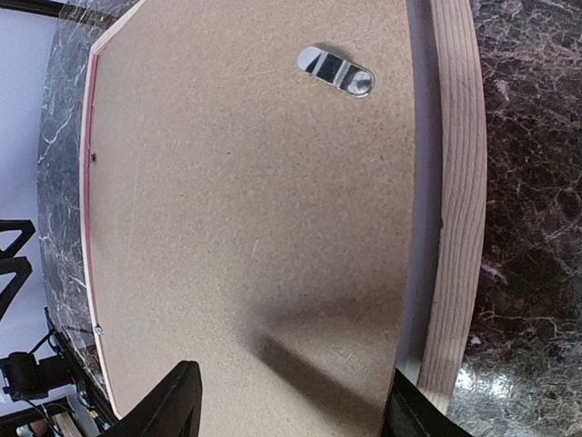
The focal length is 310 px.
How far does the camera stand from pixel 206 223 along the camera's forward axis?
0.154 m

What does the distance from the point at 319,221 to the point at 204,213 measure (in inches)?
2.64

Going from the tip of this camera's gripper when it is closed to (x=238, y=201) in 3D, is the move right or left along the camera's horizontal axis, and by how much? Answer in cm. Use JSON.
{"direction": "left", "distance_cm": 2.0}

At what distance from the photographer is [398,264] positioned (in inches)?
3.78

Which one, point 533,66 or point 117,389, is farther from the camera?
point 117,389

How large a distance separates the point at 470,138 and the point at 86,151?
33.3 centimetres

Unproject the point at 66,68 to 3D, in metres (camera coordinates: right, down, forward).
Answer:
(-0.348, -0.241, 0.378)

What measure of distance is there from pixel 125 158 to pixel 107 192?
4.9 cm

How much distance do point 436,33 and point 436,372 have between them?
13.2 cm

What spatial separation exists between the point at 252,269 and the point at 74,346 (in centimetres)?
50.8

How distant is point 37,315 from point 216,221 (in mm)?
759

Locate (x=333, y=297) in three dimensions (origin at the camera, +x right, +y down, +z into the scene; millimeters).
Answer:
(18, 28, 110)

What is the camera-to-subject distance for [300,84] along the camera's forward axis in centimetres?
11.6

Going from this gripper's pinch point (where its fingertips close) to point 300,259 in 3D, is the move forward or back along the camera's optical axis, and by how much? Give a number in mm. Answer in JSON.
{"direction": "forward", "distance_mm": 26}

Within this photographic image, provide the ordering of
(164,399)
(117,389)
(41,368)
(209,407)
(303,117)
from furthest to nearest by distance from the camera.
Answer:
(41,368) → (117,389) → (209,407) → (303,117) → (164,399)

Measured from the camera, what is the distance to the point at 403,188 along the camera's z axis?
9.5 cm

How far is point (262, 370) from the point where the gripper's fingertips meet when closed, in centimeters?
4.6

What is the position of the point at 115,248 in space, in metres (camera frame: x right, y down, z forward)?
(-0.142, 0.025, 0.237)

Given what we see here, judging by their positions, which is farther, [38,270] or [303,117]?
[38,270]

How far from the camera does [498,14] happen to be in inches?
3.22

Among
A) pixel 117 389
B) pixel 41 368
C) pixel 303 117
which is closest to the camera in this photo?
pixel 303 117

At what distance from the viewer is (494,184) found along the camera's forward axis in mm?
94

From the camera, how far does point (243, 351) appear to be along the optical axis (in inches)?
5.59

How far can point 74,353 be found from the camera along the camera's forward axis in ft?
1.469

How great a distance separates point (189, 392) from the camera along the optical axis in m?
0.083

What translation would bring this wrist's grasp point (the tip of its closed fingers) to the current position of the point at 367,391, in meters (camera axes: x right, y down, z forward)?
(0.031, 0.011, 0.006)

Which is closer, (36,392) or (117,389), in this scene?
(117,389)
